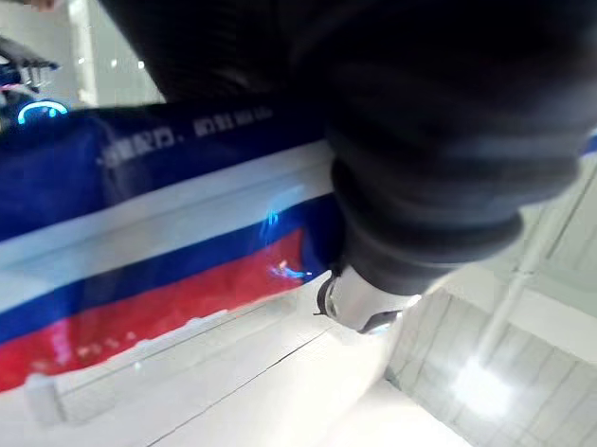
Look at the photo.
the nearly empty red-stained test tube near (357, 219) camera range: Not in view.
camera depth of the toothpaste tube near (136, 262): 6 centimetres.
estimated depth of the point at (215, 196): 6 centimetres.
